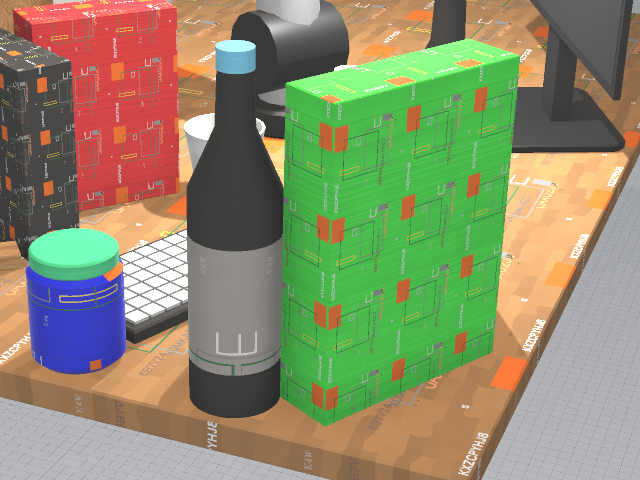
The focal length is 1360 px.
**Question:** Find the distance between the box @ (117, 93) and the surface at (619, 27). Use centimeters. Answer in JSON.
**Answer:** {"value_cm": 53}

**Question:** Find the distance between the jar @ (76, 301) and the surface at (246, 282). Use centimeters. Answer in JSON.
**Answer:** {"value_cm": 16}

**Question:** Find the distance between the bottle @ (234, 252) and the surface at (338, 82). Use centimeters. Answer in JSON.
**Answer:** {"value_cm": 15}

**Question:** Find the distance between the surface at (2, 421) and the surface at (260, 116). Use centimeters. Answer in JSON.
**Answer:** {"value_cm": 117}

**Question:** Find the distance between the surface at (307, 333) and the surface at (300, 22). Use centimeters. Answer in JSON.
**Answer:** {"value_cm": 66}

